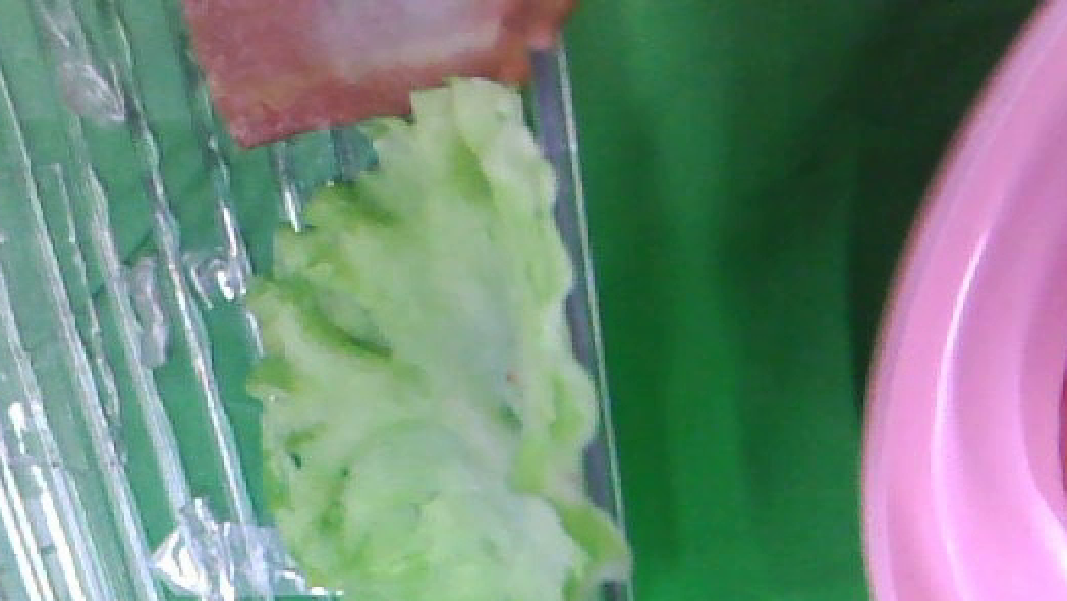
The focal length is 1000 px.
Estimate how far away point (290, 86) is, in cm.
15.6
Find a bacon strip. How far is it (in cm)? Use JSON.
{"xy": [292, 66], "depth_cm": 15.5}
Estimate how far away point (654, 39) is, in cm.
15.4
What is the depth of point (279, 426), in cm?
17.5
